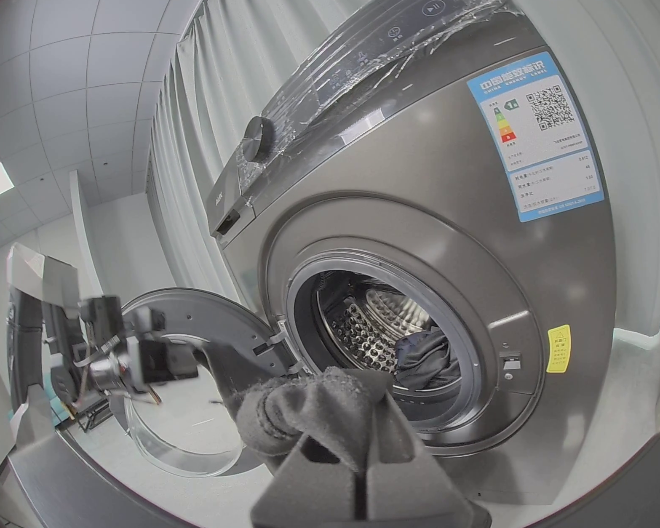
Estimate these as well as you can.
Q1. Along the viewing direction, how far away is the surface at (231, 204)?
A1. About 356 mm

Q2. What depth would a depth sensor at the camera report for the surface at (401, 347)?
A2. About 478 mm

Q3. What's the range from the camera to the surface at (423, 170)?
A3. About 155 mm

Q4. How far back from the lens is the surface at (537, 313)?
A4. About 129 mm

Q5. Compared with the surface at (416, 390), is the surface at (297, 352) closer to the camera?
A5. Nope

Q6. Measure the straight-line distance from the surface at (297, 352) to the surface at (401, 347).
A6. About 239 mm

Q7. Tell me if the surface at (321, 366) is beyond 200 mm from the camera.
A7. Yep

